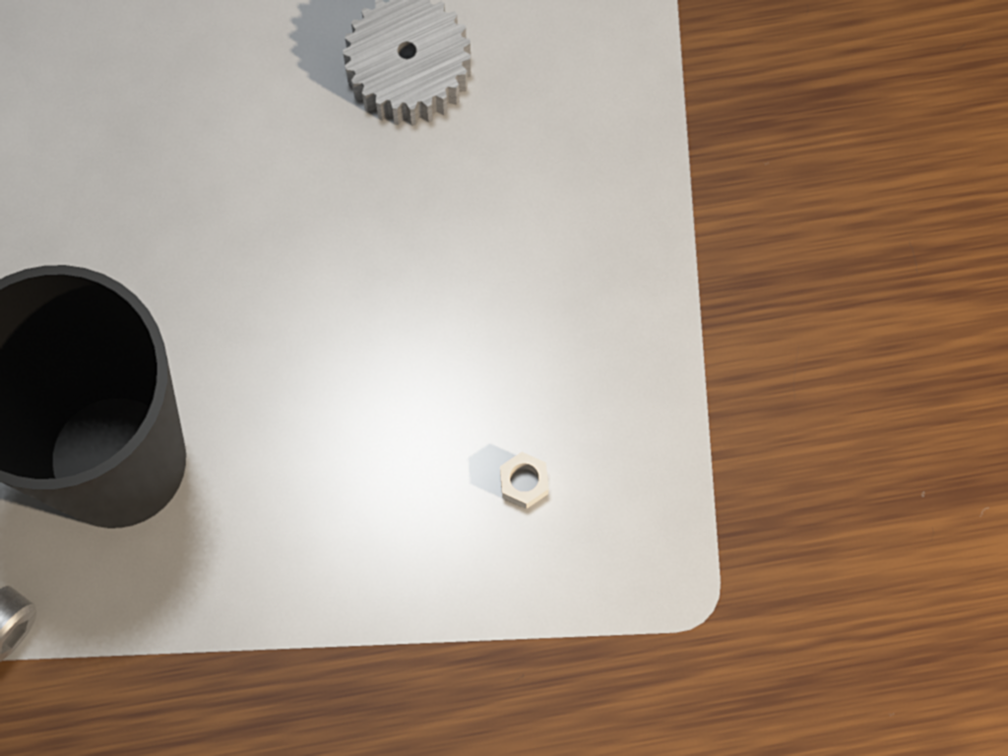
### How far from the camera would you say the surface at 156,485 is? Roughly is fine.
roughly 634 millimetres

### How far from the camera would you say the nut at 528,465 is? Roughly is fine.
roughly 672 millimetres

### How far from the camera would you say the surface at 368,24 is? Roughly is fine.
roughly 709 millimetres

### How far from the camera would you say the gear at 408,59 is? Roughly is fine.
roughly 705 millimetres

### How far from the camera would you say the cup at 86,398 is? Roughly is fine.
roughly 674 millimetres

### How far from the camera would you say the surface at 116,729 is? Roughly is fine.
roughly 653 millimetres

